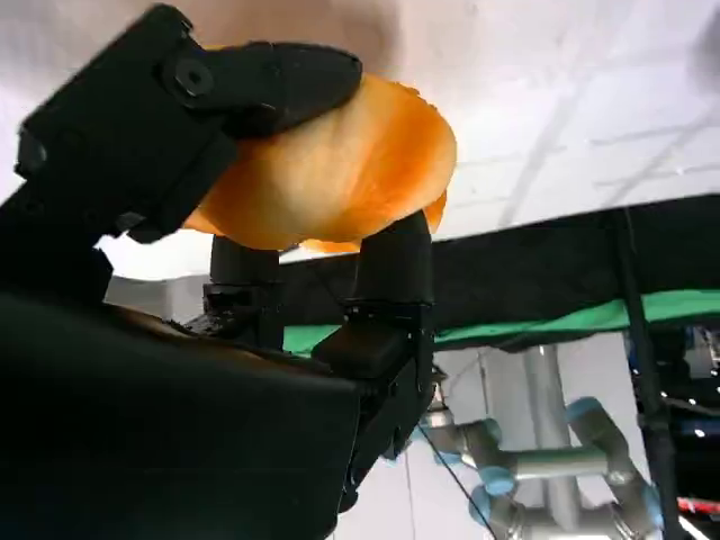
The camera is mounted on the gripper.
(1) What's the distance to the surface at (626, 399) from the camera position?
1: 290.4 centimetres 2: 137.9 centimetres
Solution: 2
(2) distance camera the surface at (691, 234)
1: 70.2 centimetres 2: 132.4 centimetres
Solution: 1
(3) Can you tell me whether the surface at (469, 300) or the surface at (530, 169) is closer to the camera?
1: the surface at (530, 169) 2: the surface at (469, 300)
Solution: 1
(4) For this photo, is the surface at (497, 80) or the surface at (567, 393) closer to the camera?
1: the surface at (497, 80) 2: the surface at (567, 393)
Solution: 1
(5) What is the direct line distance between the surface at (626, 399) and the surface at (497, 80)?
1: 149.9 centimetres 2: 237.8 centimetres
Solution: 1
